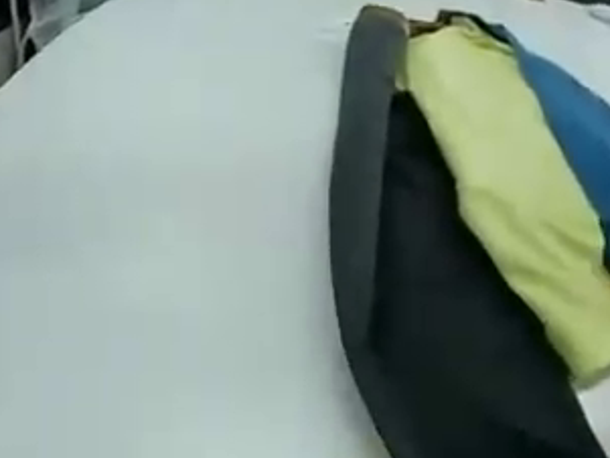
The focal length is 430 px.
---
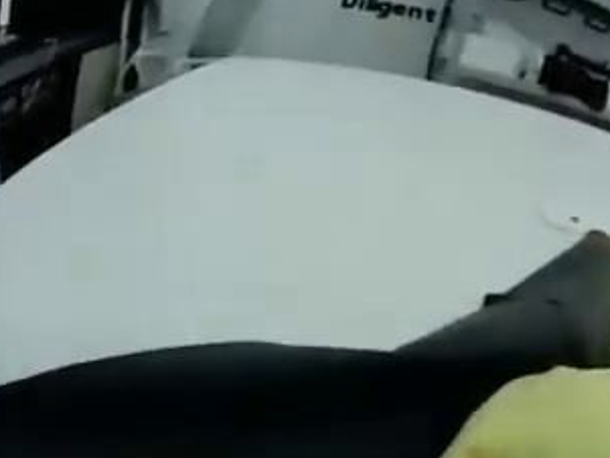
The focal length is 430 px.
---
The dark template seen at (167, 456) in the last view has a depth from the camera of 0.119 metres.
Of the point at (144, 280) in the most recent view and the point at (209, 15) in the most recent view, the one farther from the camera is the point at (209, 15) in the most recent view.
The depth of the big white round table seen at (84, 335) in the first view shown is 0.164 metres.
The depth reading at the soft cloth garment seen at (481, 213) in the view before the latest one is 0.183 metres.
